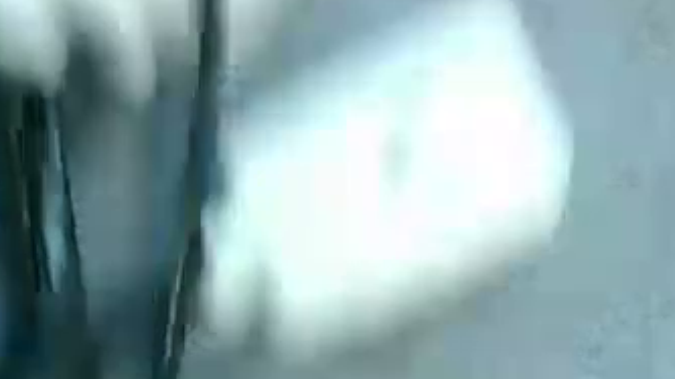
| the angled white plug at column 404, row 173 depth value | 20.6 cm. |
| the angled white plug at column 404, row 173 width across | 6.2 cm. |
